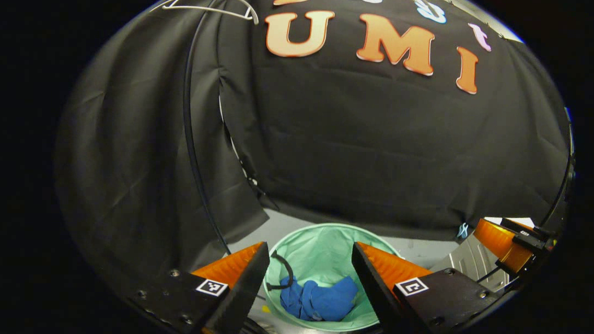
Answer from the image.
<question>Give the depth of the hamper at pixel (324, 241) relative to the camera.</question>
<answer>0.511 meters.</answer>
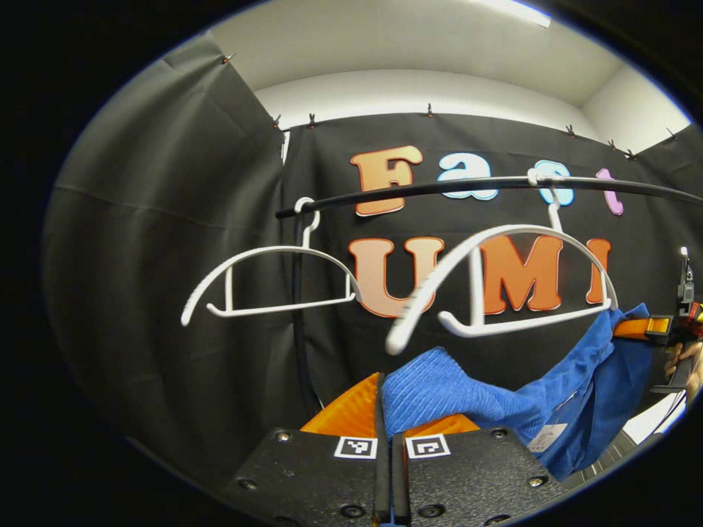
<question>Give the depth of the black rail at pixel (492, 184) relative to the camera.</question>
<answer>0.228 meters.</answer>
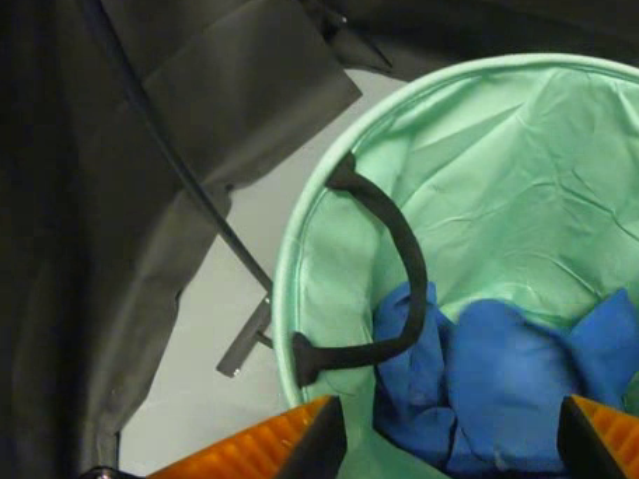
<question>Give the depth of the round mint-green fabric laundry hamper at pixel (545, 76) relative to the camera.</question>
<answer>0.273 meters.</answer>
